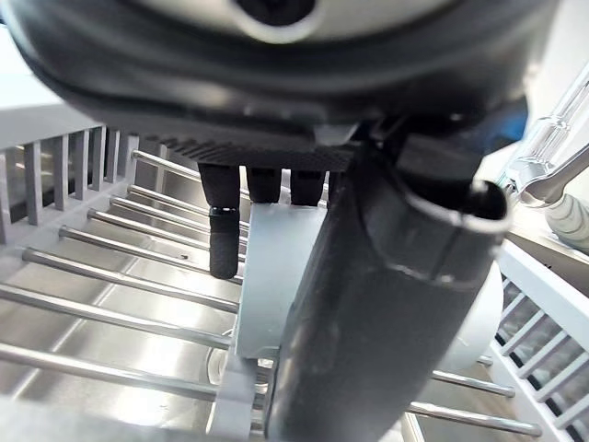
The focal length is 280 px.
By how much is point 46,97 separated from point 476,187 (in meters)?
0.200

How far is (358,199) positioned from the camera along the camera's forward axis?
0.055 metres

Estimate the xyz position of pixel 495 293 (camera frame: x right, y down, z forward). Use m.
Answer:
(0.080, 0.025, 0.116)

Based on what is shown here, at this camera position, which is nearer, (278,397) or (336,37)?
(336,37)

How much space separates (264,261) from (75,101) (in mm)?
78

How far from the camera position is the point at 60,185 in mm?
162

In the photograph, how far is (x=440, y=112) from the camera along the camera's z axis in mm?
50

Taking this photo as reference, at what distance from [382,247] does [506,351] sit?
0.245 metres

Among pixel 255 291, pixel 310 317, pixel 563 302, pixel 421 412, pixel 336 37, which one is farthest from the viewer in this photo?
pixel 563 302

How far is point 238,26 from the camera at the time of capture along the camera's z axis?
41mm

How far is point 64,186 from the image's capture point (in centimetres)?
16.6

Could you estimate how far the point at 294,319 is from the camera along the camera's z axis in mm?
71

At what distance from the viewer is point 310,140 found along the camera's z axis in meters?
0.056

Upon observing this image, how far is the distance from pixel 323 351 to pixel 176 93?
0.059 metres

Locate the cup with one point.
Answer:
[269, 280]

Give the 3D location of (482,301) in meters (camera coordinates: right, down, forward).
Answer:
(0.073, 0.028, 0.114)

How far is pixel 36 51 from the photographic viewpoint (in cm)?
4.3

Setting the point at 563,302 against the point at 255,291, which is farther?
the point at 563,302
